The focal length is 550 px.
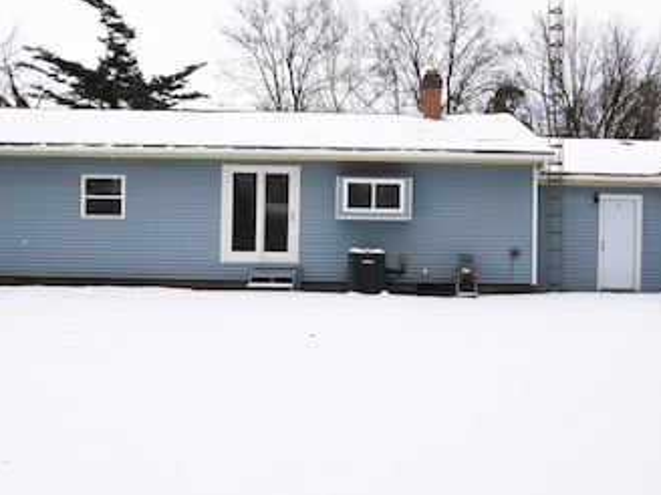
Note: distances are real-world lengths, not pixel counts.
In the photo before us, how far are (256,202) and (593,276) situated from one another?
24.8 ft

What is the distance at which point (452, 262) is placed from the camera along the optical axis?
1125 cm

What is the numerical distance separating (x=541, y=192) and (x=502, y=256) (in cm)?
193

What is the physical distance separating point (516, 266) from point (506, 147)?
97.4 inches

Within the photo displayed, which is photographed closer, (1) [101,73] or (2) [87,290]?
(2) [87,290]

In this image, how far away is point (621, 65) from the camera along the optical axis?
972 inches

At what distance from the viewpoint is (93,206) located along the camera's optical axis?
1195 centimetres

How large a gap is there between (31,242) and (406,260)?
7.69 metres

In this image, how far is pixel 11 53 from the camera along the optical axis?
2856 cm

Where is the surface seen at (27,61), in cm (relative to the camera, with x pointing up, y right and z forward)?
(903, -1434, 2743)

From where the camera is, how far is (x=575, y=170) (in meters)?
12.0

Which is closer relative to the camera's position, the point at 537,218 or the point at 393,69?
the point at 537,218

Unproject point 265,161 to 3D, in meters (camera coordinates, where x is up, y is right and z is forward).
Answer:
(1.78, -1.28, 11.42)

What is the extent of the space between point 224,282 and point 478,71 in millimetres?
18531

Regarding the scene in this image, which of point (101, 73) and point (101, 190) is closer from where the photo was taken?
point (101, 190)

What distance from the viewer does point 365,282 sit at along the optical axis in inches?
432

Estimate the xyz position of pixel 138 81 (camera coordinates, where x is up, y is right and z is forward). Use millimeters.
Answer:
(8119, -9144, 27224)

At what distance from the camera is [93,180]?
11.9 meters

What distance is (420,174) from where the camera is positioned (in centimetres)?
1119

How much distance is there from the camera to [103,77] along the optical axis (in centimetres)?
2669

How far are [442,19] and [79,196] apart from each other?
63.3 ft
